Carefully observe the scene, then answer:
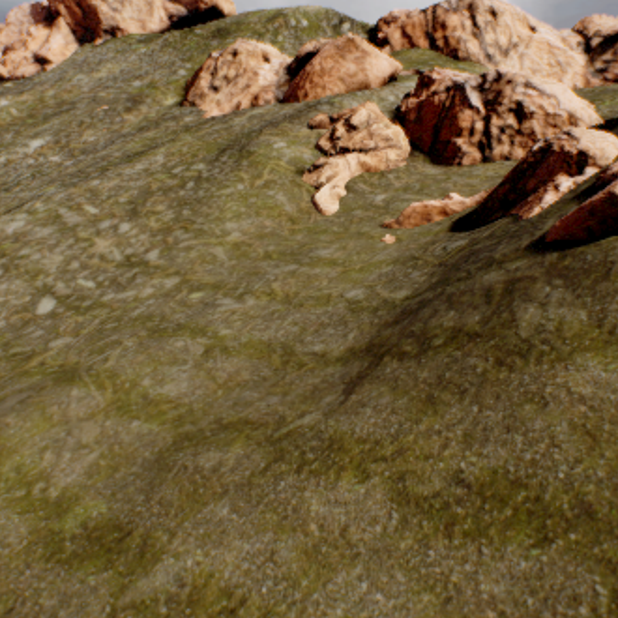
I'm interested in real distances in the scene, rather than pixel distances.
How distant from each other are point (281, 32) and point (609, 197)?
6665 cm

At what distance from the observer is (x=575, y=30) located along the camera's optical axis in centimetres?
6196

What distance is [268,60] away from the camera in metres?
54.3

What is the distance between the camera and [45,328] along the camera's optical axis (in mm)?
22748

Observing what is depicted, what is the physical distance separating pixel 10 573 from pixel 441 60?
58.1m

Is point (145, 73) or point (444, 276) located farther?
point (145, 73)

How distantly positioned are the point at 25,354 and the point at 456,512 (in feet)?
54.6

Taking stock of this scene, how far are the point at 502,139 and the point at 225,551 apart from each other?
29423 millimetres

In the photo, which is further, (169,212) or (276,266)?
(169,212)

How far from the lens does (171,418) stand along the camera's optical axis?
14.7 metres

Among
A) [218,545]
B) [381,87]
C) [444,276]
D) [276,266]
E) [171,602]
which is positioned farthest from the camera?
[381,87]

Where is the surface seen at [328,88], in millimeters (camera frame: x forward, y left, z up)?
(44172, -1561, 17121)

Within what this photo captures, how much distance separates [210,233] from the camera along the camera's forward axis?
91.4 ft

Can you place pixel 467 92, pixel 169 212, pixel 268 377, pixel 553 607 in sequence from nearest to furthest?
pixel 553 607 < pixel 268 377 < pixel 169 212 < pixel 467 92

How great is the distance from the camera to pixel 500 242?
16556 mm

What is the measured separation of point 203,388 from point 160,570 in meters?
5.92

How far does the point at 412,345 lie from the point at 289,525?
4.77 m

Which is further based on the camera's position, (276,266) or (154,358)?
(276,266)

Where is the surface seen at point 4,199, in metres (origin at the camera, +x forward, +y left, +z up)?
(40.49, 20.21, 7.60)

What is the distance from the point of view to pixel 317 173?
104ft

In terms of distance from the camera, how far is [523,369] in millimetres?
10779

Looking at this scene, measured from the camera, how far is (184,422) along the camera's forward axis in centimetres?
1442

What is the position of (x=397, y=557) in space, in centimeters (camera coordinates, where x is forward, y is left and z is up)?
(897, -128, -339)
